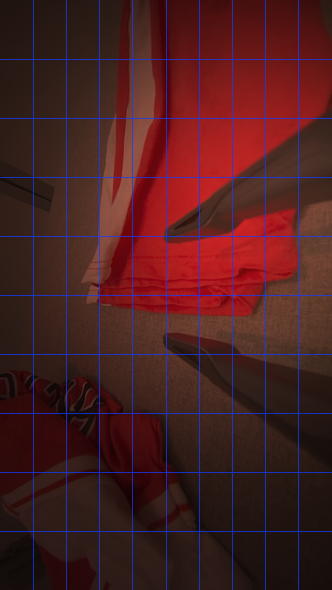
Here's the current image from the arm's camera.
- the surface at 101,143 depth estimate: 248 mm
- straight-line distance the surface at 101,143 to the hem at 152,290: 195 mm
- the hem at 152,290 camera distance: 165 mm
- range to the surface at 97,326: 202 mm
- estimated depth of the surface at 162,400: 149 mm
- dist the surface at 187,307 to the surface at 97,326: 95 mm
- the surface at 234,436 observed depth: 119 mm
